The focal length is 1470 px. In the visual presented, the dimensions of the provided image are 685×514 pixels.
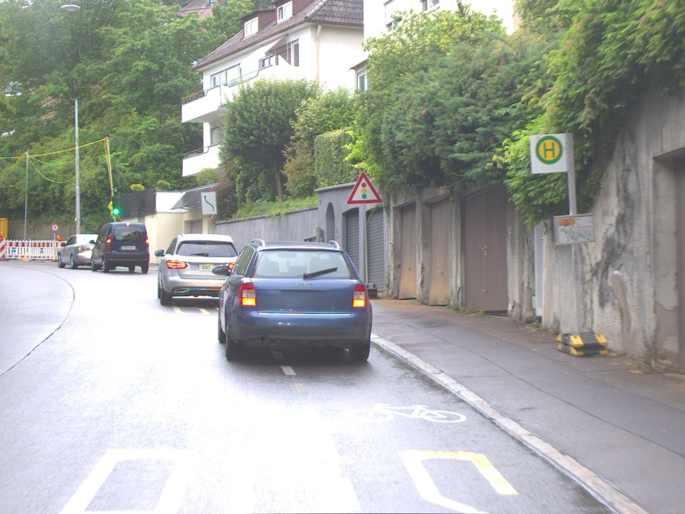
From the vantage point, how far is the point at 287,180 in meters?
54.3

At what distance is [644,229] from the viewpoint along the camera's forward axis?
16.5m

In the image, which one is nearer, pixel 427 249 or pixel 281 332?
pixel 281 332

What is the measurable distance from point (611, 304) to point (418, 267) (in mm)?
14500

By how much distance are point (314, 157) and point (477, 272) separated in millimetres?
23329

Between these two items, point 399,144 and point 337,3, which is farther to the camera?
point 337,3

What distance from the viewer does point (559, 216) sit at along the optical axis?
64.9 feet

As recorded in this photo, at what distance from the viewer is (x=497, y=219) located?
24.8 m

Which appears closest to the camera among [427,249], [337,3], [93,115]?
[427,249]

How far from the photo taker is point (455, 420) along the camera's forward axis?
12.4 meters

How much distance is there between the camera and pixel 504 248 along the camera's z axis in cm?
2433

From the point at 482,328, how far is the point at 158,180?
195 feet

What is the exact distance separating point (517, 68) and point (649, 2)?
6814 mm

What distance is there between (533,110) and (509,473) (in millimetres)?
12036

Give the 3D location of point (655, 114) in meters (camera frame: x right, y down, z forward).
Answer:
(3.44, -1.56, 16.06)

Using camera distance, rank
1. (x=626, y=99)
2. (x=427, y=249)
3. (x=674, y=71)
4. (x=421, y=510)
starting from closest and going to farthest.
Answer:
(x=421, y=510) < (x=674, y=71) < (x=626, y=99) < (x=427, y=249)

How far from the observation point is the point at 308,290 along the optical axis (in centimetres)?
1661

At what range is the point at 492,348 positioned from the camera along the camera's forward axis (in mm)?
19014

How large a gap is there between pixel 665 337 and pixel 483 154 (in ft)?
21.7

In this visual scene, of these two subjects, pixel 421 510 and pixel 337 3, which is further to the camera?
pixel 337 3

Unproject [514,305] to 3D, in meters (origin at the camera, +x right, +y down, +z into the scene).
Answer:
(2.76, 0.77, 23.47)

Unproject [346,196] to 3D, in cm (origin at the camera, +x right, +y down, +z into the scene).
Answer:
(12, -164, 3995)

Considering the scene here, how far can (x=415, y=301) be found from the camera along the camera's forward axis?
3014 cm
